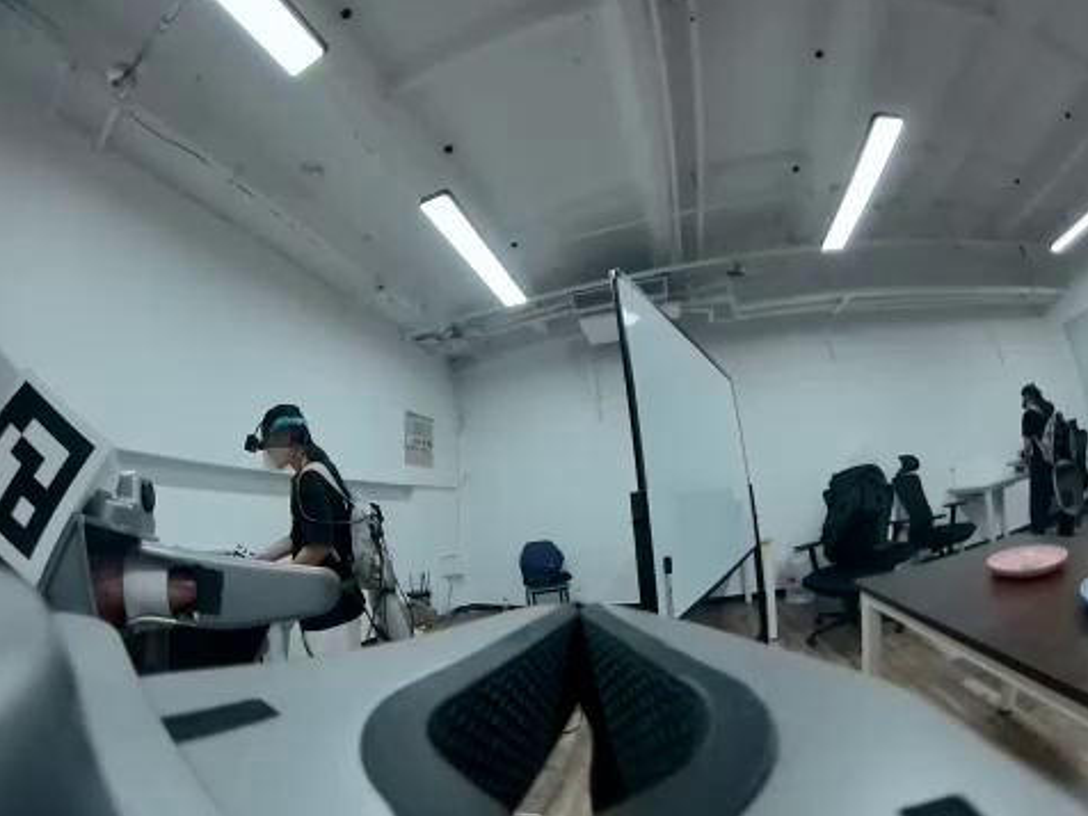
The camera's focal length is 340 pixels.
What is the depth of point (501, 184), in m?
2.241
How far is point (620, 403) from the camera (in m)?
3.723
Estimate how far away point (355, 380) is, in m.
2.792
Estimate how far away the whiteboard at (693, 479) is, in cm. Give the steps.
Real size: about 90.2 cm
Edges: (667, 317), (712, 593)
Apparent size = sqrt((712 - 667)^2 + (593 - 317)^2) = 280 px
Distance = focal length * real size / apparent size = 340 * 90.2 / 280 = 109.5 cm
